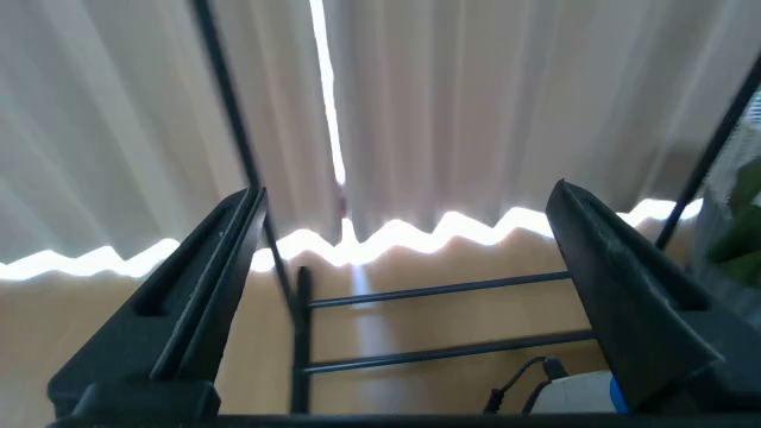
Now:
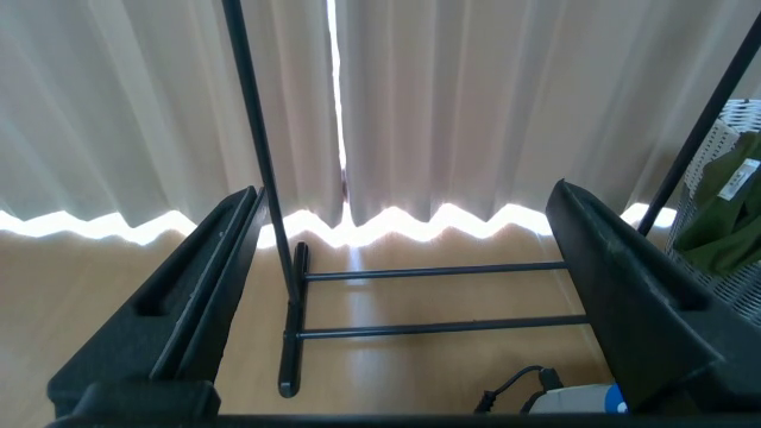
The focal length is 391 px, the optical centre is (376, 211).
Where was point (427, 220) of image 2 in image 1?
[431, 230]
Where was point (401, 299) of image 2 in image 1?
[411, 320]
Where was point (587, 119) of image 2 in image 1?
[595, 118]
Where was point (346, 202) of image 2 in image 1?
[346, 218]
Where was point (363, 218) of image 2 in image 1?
[365, 233]
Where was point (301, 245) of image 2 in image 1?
[303, 270]
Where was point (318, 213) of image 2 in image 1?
[318, 231]
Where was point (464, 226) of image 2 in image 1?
[470, 234]
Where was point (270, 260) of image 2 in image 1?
[270, 287]
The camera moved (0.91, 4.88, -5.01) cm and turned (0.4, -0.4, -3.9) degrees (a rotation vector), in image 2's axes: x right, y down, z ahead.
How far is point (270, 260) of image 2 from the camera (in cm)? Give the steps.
Same point in image 1: (270, 287)
Lens distortion: small
Corrected for the turn = (270, 287) rotated by (-0.4, 0.4, 3.9) degrees = (268, 282)
Disparity in y = 282 - 260 = 22 px
Pixels from centre = 282 - 211 = 71 px
Depth = (focal length * move down - pixels from centre * move ahead) / disparity = (391 * 4.88 - 71 * (-5.01)) / 22 = (1908.08 - (-355.71)) / 22 = 2263.79 / 22 = 102.9 cm
